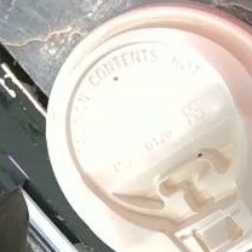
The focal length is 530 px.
[request] How far away from the viewer does the surface at (141, 76) sit?
a) 27.9cm b) 9.5cm c) 16.3cm d) 5.6cm
[reply] c)
[request] Which is the far one, the surface at (160, 121) or the surface at (16, 236)?
a) the surface at (16, 236) b) the surface at (160, 121)
[reply] b)
[request] What's the depth to the surface at (69, 3)?
a) 16.1cm b) 29.0cm
[reply] b)
[request] How far off is the surface at (11, 32) from the surface at (141, 76)?
a) 5.1cm b) 16.3cm c) 9.1cm d) 29.0cm
[reply] b)
[request] How far away from the viewer does the surface at (39, 222) sit?
a) 65.1cm b) 46.5cm c) 33.2cm d) 91.2cm
[reply] c)
[request] How far is the surface at (11, 32) beyond the surface at (171, 185) as seen from the camera?
a) 28.8cm b) 61.1cm c) 6.4cm d) 13.6cm
[reply] d)
[request] Judging from the image, how far is the surface at (160, 121) from the surface at (39, 222)?
a) 33.5cm b) 18.9cm c) 59.3cm
[reply] b)
